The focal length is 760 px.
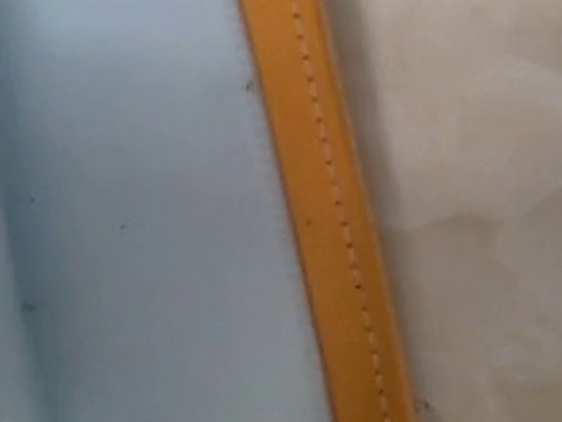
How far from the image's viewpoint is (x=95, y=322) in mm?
122

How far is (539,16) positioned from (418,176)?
27mm

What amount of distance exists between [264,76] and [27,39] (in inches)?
1.70

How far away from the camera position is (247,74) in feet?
0.349

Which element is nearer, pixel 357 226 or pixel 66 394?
pixel 357 226

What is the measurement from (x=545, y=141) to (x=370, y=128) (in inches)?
0.98

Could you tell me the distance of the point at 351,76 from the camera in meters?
0.111

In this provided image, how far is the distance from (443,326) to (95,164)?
58 millimetres

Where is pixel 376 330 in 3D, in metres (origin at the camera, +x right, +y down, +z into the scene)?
(0.013, 0.016, 0.101)

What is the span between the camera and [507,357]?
101 mm

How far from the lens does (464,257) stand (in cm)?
10.3

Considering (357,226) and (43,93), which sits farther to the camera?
(43,93)

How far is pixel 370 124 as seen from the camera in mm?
109

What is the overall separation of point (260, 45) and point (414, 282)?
1.56 inches

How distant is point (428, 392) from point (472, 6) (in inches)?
2.13

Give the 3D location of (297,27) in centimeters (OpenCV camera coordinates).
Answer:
(0.2, -2.5, 10.3)

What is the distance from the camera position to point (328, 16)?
112 mm

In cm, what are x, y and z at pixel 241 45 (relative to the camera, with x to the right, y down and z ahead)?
(-0.5, -2.3, 10.7)

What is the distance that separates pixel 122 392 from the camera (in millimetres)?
120

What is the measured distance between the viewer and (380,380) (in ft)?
0.331

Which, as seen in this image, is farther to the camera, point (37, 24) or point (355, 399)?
point (37, 24)
